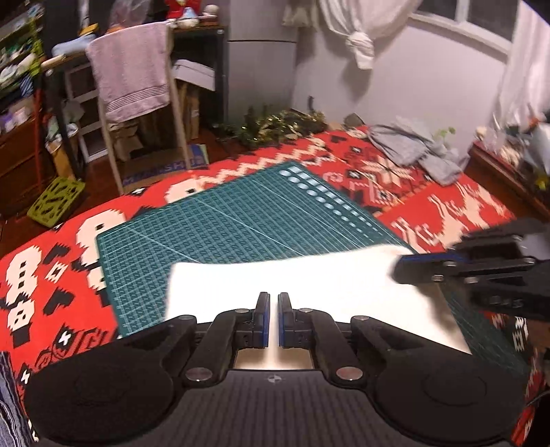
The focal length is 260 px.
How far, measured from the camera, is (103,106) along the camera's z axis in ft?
2.426

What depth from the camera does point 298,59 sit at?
1.445 meters

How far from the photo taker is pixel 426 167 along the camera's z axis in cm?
39.7

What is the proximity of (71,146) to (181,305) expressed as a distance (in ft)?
4.608

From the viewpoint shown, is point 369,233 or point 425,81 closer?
point 369,233

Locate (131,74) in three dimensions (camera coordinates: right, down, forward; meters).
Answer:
(-0.527, -0.605, 0.681)

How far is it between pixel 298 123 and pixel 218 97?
0.535m

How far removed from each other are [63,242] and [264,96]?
1.558 metres

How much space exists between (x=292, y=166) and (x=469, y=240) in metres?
0.269

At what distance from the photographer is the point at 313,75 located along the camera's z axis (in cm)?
143.5

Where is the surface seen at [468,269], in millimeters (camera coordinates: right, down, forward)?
(128, 20, 134)

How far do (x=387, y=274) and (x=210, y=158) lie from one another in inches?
50.50

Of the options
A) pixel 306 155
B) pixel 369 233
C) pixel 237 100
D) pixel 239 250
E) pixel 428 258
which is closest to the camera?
pixel 428 258

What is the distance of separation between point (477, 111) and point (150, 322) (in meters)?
1.370

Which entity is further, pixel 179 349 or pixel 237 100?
pixel 237 100

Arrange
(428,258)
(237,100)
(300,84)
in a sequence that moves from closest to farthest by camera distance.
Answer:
(428,258)
(237,100)
(300,84)

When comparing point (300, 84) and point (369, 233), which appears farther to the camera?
point (300, 84)

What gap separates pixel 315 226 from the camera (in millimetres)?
285

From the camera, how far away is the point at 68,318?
0.177 m

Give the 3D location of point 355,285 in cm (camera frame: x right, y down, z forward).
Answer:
(6.0, 3.4, 18.1)

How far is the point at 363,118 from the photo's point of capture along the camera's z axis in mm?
1351

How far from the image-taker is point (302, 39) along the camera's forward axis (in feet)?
4.337

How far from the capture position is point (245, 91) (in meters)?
1.367
